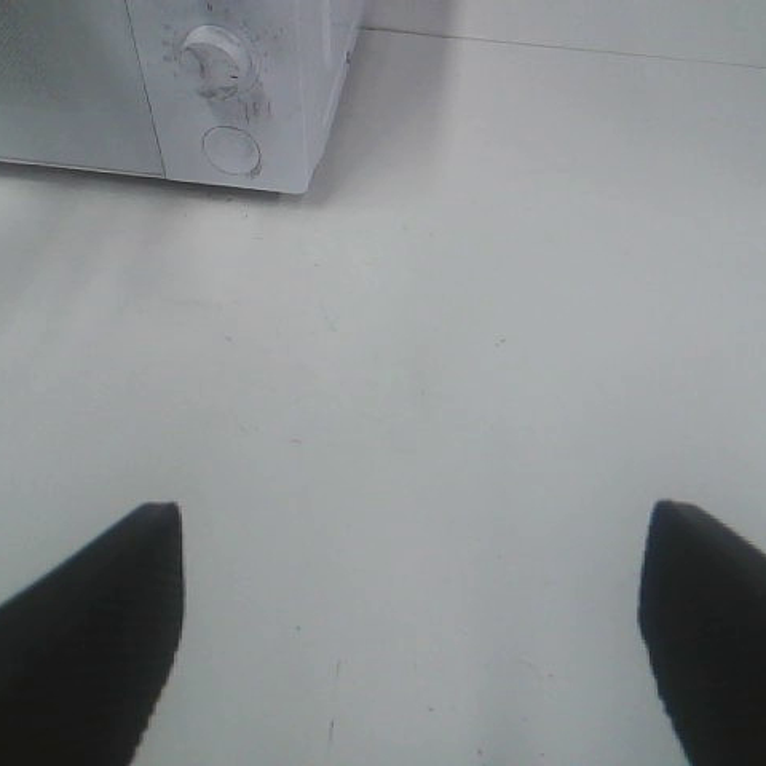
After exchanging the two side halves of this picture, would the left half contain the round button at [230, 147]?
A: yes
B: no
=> B
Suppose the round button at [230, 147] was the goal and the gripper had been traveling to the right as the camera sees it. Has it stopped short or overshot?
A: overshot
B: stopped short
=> A
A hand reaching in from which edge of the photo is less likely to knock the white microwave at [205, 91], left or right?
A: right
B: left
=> A
